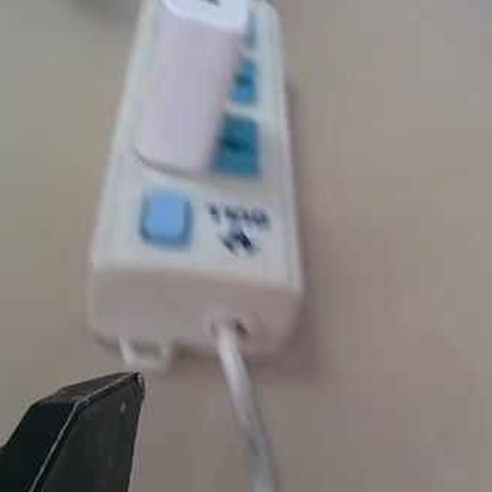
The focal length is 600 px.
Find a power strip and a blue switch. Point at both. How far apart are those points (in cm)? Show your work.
Power strip: at (193, 252), depth: about 16.8 cm
Blue switch: at (168, 218), depth: about 16.9 cm
Gap in the image plane: about 1.3 cm
Depth gap = 16.9 - 16.8 = 0.1 cm
Straight-line distance = sqrt(gap in the image plane^2 + depth gap^2) = sqrt(1.3^2 + 0.1^2) = 1.3 cm
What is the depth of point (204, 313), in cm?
17.4
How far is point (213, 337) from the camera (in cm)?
18.1
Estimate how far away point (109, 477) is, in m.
0.086
